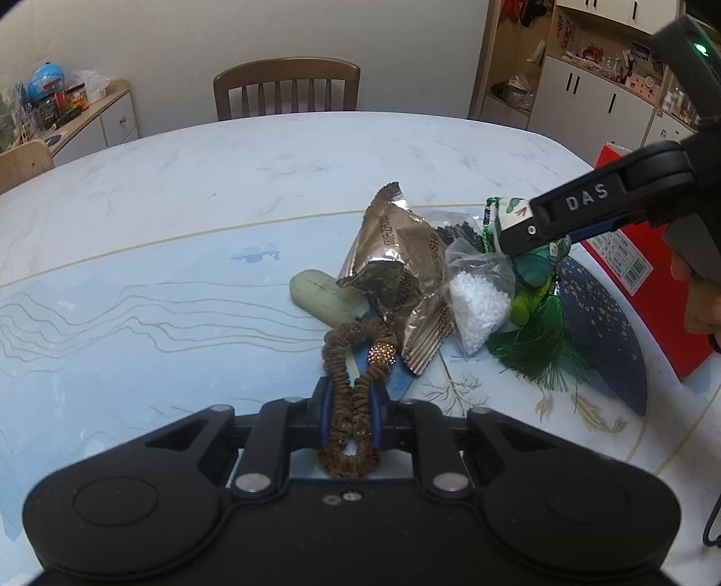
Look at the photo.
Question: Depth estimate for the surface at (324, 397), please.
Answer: 0.117m

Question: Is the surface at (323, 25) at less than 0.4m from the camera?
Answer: no

